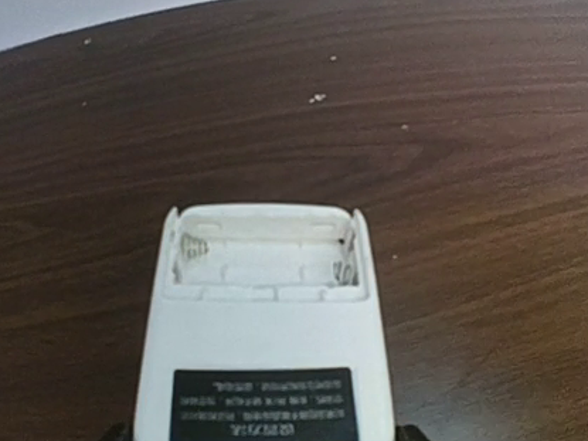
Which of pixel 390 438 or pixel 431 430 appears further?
pixel 431 430

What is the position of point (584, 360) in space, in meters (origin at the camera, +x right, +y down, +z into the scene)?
(0.121, 0.058, 0.168)

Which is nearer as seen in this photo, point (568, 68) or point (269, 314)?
point (269, 314)

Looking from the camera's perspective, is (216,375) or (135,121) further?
(135,121)

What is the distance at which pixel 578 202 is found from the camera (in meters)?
0.223

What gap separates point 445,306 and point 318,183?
88mm

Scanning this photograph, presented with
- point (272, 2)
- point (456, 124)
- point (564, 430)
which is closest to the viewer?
point (564, 430)

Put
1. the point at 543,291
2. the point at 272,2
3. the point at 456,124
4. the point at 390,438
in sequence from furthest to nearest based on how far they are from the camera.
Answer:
the point at 272,2, the point at 456,124, the point at 543,291, the point at 390,438

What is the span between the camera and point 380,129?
262 mm

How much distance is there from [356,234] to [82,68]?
0.960 feet

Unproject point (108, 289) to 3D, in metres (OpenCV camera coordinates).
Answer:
(-0.082, 0.031, 0.199)

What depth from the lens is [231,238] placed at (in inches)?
4.96

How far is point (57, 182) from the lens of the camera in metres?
0.245

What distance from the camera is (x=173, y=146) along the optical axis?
259 millimetres

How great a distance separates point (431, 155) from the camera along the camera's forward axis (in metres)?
0.248

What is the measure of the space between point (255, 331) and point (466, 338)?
4.47 inches

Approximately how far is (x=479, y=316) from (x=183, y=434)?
0.141 metres

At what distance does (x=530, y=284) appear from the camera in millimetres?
194

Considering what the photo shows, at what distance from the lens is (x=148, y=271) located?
20.5cm

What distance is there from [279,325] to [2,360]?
14.8 centimetres

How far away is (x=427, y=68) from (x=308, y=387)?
0.265 m

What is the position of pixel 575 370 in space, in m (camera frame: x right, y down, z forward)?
(0.116, 0.061, 0.166)

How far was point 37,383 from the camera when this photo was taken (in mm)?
169
